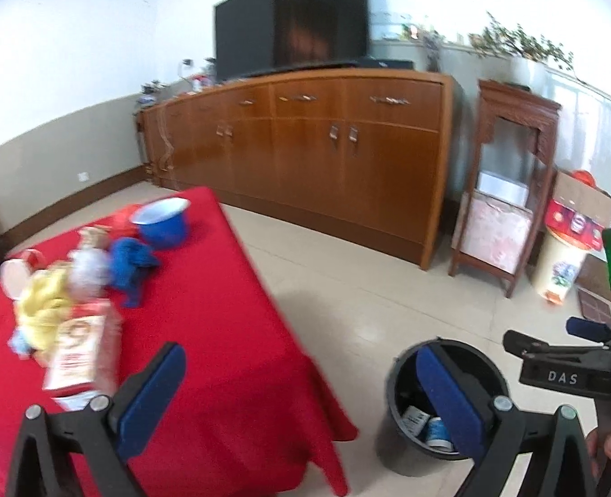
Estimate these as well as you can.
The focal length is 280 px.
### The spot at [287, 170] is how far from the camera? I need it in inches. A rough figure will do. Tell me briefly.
Along the camera's viewing axis, the spot at [287, 170] is 53 in out.

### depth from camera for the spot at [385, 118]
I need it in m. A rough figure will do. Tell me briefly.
The depth of the spot at [385, 118] is 0.92 m.

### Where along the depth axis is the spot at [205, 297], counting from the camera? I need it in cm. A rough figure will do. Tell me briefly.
From the viewpoint of this photo, the spot at [205, 297] is 28 cm away.

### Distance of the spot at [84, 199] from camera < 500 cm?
yes

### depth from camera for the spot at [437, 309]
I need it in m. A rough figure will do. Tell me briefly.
The spot at [437, 309] appears at a camera distance of 0.90 m.

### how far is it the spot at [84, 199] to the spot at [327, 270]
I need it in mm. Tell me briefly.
The real-world distance between the spot at [84, 199] and the spot at [327, 270] is approximately 2592 mm.

